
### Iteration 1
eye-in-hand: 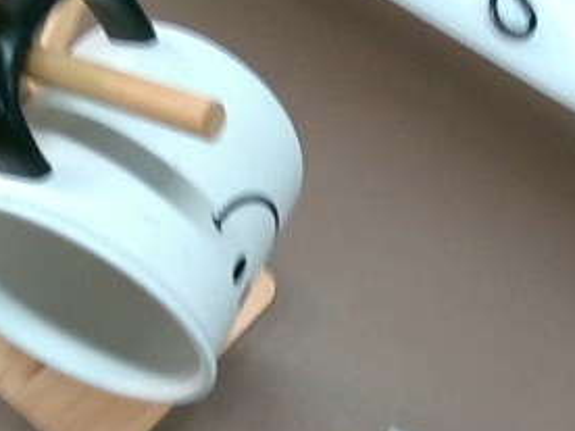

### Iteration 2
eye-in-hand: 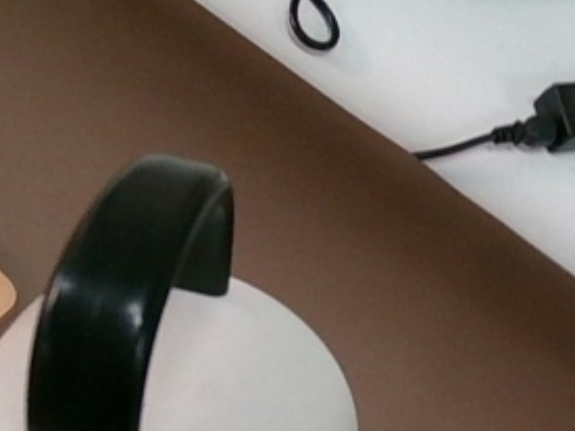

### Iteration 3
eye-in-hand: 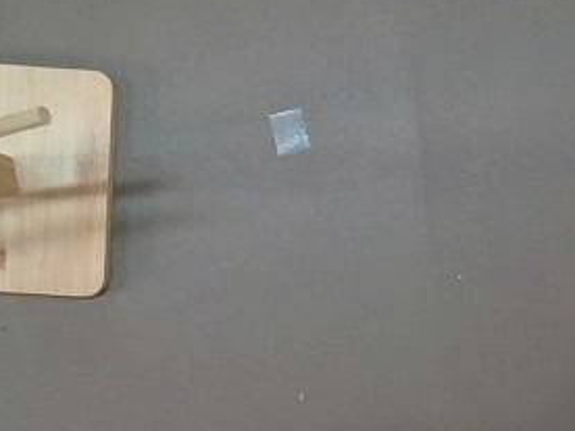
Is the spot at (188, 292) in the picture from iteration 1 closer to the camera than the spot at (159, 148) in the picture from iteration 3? Yes
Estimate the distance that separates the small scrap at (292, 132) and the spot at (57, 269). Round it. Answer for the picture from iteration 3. Approx. 0.19 metres
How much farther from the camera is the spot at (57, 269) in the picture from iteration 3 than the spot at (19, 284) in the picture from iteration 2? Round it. 0.13 metres
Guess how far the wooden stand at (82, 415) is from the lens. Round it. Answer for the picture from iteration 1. Approx. 0.47 metres
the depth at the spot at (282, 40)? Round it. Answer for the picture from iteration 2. Approx. 0.58 metres
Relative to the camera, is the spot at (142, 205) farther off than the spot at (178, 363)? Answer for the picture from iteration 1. No
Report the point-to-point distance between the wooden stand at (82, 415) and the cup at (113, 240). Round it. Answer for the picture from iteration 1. Approx. 0.30 metres
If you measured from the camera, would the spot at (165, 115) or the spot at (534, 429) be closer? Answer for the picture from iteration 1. The spot at (165, 115)
